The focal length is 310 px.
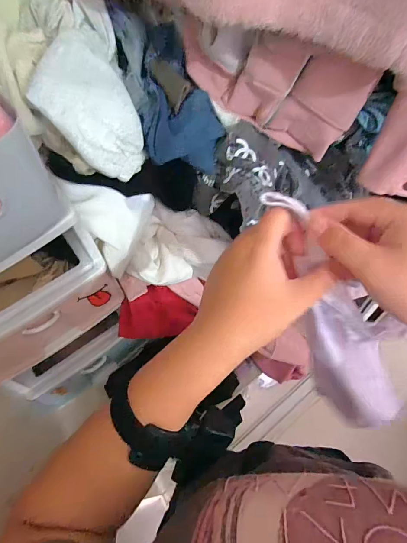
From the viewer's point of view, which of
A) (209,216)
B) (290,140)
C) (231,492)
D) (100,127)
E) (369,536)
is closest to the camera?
(369,536)

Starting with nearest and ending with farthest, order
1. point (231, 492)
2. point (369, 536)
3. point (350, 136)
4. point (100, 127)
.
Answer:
point (369, 536), point (231, 492), point (100, 127), point (350, 136)

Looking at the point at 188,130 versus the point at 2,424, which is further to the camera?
the point at 2,424

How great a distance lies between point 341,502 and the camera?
20.5 cm

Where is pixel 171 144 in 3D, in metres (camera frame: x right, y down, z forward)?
(-0.046, -0.184, 0.457)

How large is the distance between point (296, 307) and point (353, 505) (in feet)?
0.44

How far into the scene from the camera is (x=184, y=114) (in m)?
0.44

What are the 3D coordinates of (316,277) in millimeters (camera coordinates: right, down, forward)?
(90, 5, 250)

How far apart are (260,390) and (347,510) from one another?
1.00 meters

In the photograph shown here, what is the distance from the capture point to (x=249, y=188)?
44.0 centimetres

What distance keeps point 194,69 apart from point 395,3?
0.27m

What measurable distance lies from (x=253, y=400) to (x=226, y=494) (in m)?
0.99

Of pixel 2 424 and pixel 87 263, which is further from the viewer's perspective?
pixel 2 424

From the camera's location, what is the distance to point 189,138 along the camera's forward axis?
0.45 m

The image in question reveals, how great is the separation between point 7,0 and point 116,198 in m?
0.35

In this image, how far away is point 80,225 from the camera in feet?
1.37

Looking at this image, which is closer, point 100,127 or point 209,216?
point 100,127

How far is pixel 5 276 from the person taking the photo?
1.494 feet

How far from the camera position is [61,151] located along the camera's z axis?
0.47 meters

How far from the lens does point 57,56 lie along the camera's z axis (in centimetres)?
40.8

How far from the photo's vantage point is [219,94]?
1.545ft

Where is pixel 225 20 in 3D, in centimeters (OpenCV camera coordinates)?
(2.1, -24.1, 30.2)

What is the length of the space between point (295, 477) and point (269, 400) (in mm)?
986
